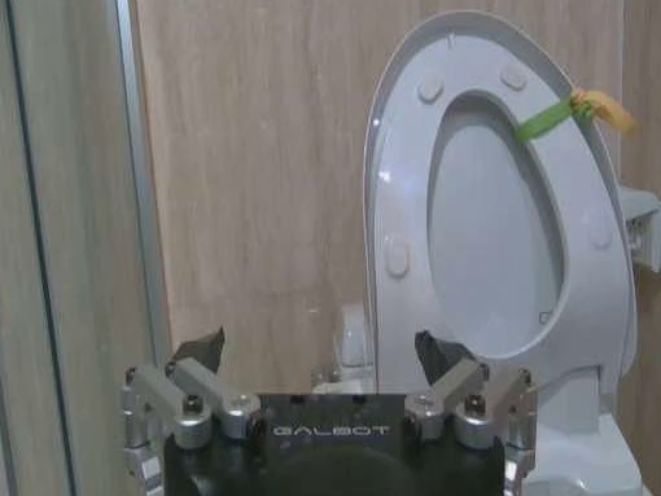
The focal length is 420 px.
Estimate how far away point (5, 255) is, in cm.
56.1
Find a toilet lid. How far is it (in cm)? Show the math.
Location: (498, 233)
Edge pixels: (366, 209), (616, 197)
Apparent size = sqrt((616 - 366)**2 + (209 - 197)**2) = 250 px
Physical size ~ 36.7 cm
Depth = focal length * physical size / apparent size = 420 * 36.7 / 250 = 61.7 cm
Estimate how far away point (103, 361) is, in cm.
73.3
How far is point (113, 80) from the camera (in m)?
0.83
